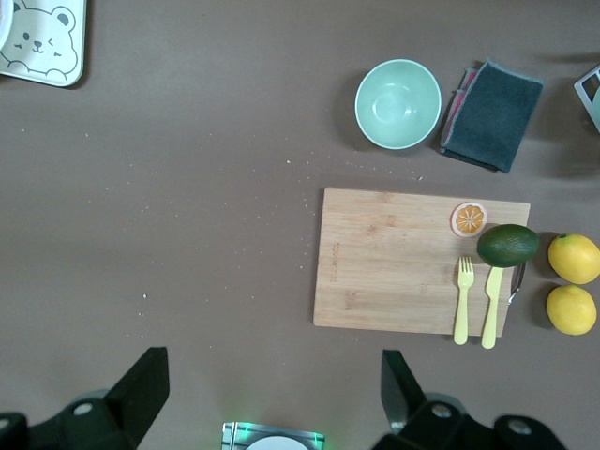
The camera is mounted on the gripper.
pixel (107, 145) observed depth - 573 mm.
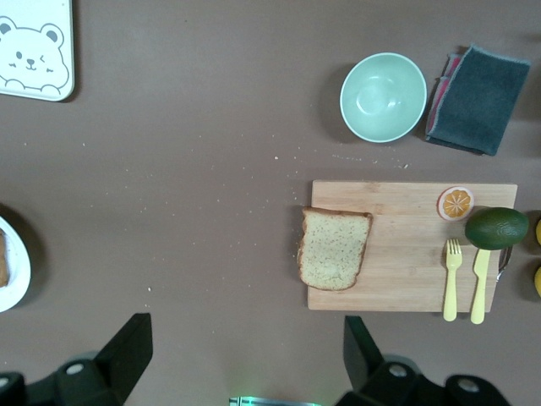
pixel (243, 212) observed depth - 563 mm.
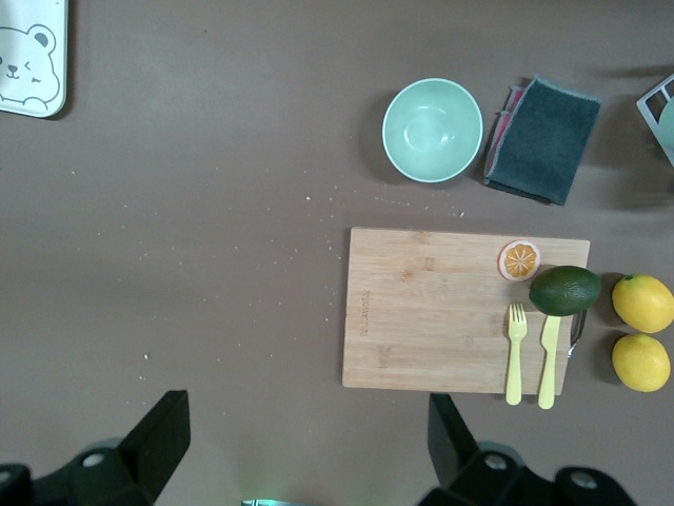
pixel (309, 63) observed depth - 518 mm.
